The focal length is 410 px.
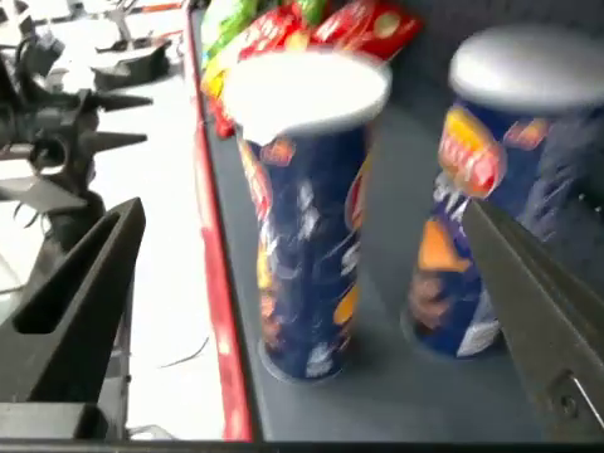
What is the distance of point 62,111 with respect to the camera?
460mm

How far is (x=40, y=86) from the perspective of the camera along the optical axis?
0.450 m

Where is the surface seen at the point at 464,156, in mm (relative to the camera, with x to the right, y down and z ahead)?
(82, -35, 214)

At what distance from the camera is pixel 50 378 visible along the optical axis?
6.9 cm

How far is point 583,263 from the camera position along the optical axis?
0.363 metres

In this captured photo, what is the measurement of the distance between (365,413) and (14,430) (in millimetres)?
259

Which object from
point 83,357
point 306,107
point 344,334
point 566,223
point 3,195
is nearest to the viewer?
point 83,357

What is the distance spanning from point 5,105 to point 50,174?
0.089 m

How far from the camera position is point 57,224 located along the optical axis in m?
0.549

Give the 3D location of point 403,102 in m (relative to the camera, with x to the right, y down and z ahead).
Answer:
(0.146, -0.181, 0.610)

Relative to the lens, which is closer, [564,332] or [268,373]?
[564,332]

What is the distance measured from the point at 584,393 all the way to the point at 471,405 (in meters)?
0.232

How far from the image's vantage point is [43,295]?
0.083m

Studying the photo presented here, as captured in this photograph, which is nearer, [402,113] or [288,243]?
[288,243]

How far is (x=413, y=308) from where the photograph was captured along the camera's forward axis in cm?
31.2

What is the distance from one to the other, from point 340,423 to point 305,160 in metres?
0.194

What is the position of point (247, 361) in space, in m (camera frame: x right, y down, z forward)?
(-0.044, 0.107, 0.321)

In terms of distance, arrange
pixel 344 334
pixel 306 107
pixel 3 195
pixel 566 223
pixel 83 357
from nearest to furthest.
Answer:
1. pixel 83 357
2. pixel 306 107
3. pixel 344 334
4. pixel 566 223
5. pixel 3 195

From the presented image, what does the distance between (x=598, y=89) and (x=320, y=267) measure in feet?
0.455

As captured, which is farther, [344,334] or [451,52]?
[451,52]

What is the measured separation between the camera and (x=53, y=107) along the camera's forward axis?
45.9 cm

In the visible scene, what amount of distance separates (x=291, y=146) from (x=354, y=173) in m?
0.033

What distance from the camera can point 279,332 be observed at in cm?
25.9
